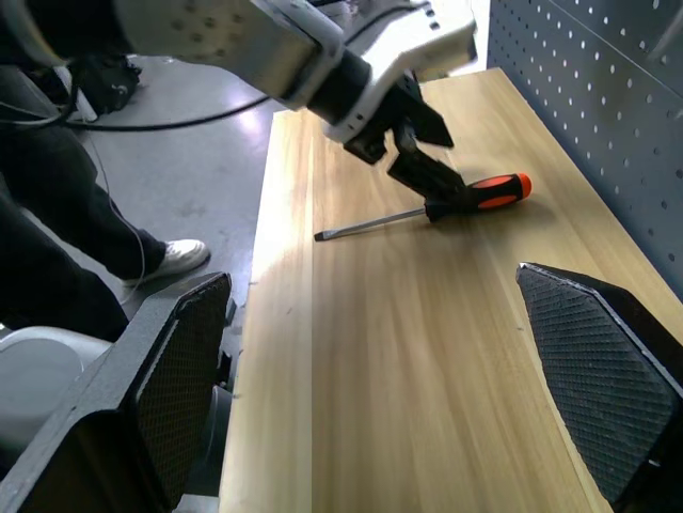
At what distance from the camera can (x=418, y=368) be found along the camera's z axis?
0.265m

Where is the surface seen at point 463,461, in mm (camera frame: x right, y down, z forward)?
(68, 110, 224)

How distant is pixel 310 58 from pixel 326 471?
0.838ft

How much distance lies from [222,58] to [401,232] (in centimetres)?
18.7

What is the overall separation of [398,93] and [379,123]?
26mm

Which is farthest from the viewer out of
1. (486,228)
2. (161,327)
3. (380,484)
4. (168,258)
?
(168,258)

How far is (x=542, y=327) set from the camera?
93 millimetres

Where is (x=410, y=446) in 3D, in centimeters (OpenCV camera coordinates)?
(4.1, 10.6, 23.4)

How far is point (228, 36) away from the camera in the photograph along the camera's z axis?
25.3 cm

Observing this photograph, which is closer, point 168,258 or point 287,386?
point 287,386

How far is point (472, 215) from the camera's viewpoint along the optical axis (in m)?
0.351

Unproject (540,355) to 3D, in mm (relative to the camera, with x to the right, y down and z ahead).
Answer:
(46, 22, 95)

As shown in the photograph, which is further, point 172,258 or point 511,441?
point 172,258

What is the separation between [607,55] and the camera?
0.315 meters

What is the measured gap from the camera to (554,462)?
0.706 ft

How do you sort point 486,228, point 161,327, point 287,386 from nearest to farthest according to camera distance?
point 161,327 < point 287,386 < point 486,228

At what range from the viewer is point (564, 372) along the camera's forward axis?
8.4 cm

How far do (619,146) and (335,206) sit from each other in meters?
0.232

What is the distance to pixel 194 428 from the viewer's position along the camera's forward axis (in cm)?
7.9

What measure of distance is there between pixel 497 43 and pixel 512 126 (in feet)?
0.637

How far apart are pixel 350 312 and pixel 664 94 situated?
0.821 feet

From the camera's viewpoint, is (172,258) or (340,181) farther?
(172,258)

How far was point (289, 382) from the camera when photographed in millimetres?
276
